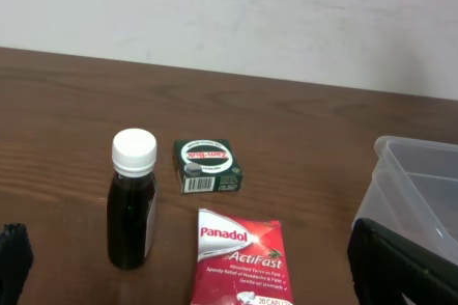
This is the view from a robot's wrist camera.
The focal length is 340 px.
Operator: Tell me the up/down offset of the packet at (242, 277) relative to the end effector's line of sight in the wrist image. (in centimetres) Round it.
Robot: down: 13 centimeters
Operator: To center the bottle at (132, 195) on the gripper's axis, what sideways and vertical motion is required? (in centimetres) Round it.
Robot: left: 3 centimeters, down: 8 centimeters
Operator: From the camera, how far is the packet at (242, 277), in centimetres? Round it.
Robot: 23 centimeters
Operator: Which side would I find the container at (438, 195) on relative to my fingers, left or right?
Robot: right
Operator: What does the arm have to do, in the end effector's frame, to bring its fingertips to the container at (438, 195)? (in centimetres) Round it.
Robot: right: 24 centimeters, down: 13 centimeters, forward: 18 centimeters
